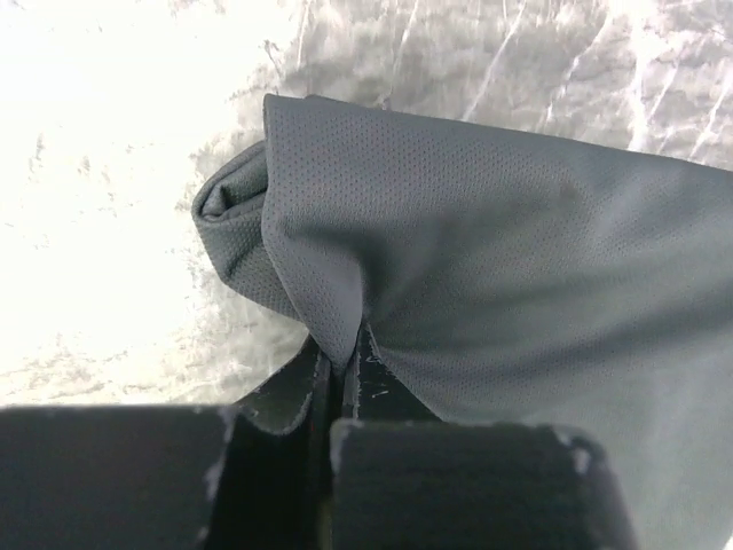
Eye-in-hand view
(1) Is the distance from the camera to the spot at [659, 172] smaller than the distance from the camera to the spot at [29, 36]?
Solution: No
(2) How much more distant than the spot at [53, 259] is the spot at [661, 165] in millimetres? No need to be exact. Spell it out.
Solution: Twenty-three millimetres
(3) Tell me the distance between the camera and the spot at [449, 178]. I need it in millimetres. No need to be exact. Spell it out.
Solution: One hundred twenty-seven millimetres
